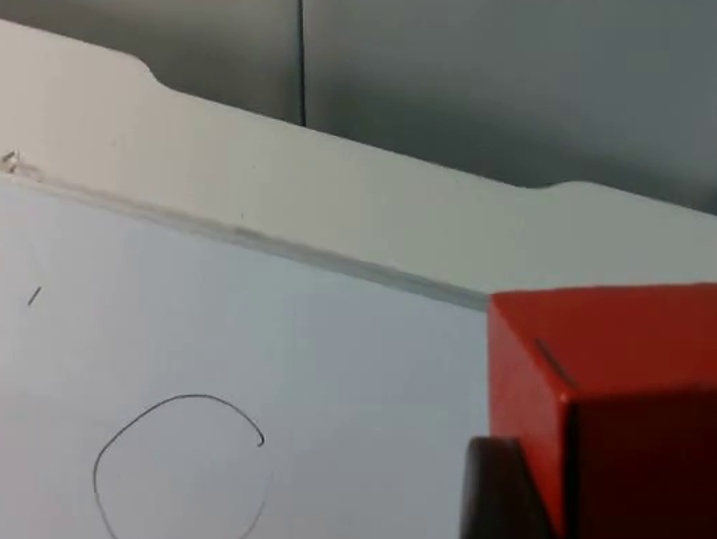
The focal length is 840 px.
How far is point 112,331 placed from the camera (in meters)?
0.592

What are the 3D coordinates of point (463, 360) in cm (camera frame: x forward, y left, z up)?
(59.1, -7.4, -6.5)

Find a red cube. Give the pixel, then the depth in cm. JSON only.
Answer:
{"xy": [672, 417], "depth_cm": 9.5}

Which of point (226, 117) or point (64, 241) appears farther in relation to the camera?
point (226, 117)

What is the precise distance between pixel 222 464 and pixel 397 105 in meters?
0.383

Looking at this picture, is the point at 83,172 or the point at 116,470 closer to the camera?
the point at 116,470

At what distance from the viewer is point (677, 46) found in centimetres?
63.8

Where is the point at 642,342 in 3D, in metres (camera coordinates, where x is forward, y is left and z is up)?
(0.116, -0.039, -0.010)

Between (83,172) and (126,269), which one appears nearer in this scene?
(126,269)

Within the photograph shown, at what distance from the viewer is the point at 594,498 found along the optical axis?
3.74 inches

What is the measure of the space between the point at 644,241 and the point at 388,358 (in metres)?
0.247

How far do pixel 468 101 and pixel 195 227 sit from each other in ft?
0.866

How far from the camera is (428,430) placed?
1.821 feet

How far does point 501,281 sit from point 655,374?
1.806ft

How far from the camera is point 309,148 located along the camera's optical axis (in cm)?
73.1

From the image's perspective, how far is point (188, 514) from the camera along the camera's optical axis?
51.1 centimetres

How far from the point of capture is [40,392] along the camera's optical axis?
559 millimetres

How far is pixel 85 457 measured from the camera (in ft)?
1.743
